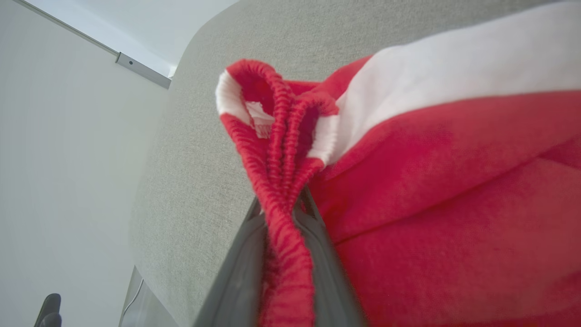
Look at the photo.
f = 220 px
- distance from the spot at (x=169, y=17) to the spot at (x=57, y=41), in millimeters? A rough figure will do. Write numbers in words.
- three hundred seventy-seven millimetres
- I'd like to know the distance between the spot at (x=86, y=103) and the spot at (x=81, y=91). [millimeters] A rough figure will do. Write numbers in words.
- thirty-nine millimetres
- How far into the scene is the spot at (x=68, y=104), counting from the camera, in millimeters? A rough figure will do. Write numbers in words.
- six hundred sixty-six millimetres
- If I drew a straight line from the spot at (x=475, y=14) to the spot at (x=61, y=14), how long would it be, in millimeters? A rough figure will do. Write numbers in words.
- one thousand forty-three millimetres
